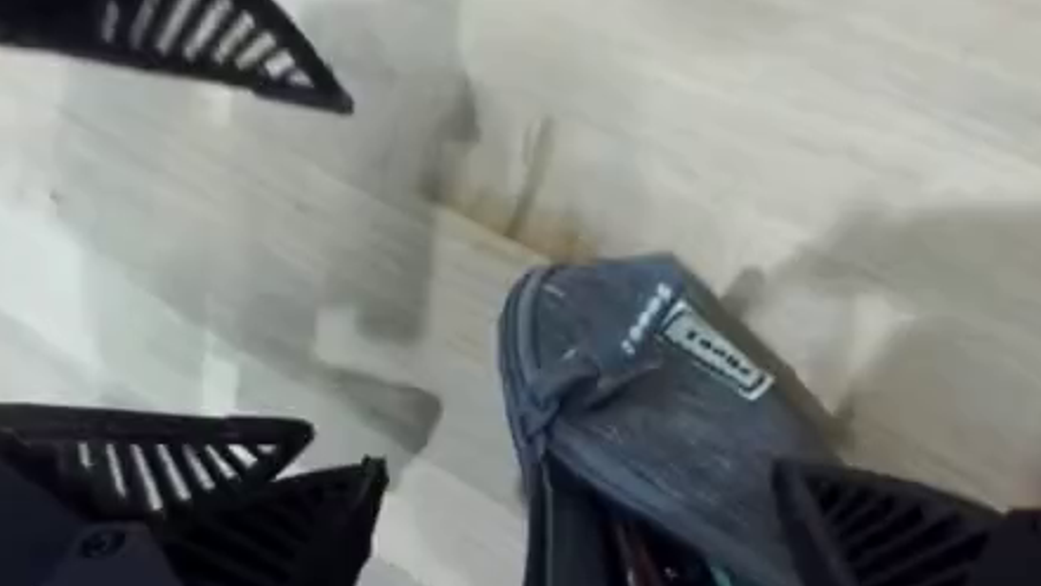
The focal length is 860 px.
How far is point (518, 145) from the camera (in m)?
0.310
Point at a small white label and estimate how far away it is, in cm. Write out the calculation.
Location: (688, 331)
Opposite edges: (668, 315), (762, 395)
Span in pixels = sqrt((762 - 668)**2 + (395 - 315)**2) = 123 px
Physical span ~ 3.7 cm
Distance = focal length * physical span / span in pixels = 860 * 3.7 / 123 = 25.9 cm
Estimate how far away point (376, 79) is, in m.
0.327
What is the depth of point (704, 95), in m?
0.285
